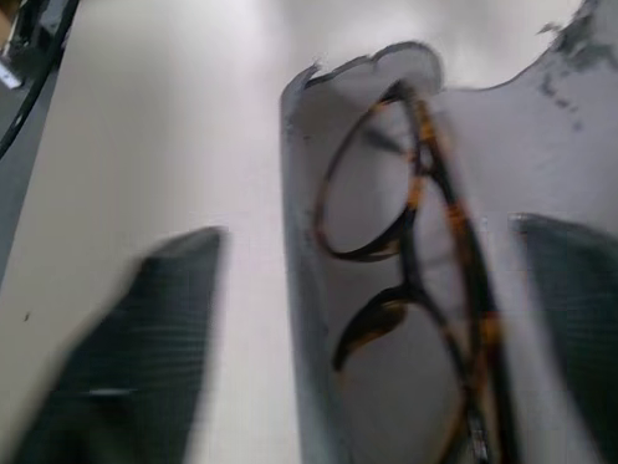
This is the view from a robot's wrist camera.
Measured from the camera, the closer of the spot at (161, 24) and the spot at (185, 192) is the spot at (185, 192).
From the lens, the spot at (259, 162) is about one hundred seventy-eight millimetres away.
The spot at (491, 448) and the spot at (259, 162) are one hundred sixteen millimetres apart.
